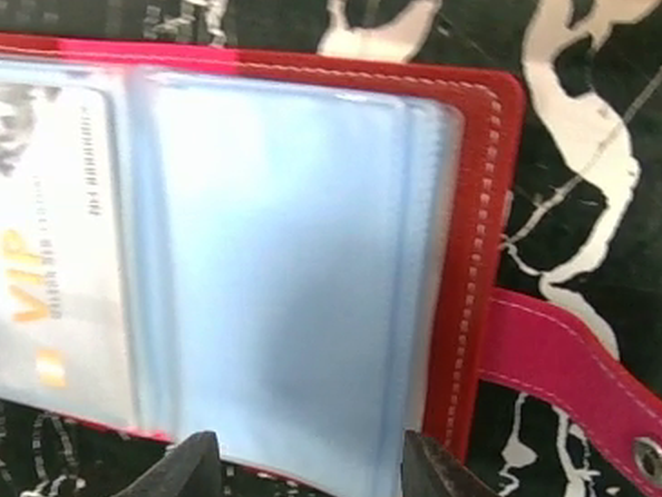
<question>Suppose the white VIP card at pixel column 15, row 133 was the goal and the gripper had been traveling to the left as the camera sees it. Has it overshot or stopped short?</question>
<answer>stopped short</answer>
<question>Does a leftward nudge carry the white VIP card at pixel column 15, row 133 toward the centre or away from the centre of the image?</question>
<answer>away from the centre</answer>
<question>Cropping in from just one edge, from which edge, top or bottom, would the white VIP card at pixel column 15, row 133 survive longer than the red strap at pixel column 539, row 350?</question>
<answer>bottom</answer>
<question>If the gripper ignored the item closer to the image's top edge, which of the red strap at pixel column 539, row 350 or the white VIP card at pixel column 15, row 133 would it pick?</question>
<answer>the red strap</answer>
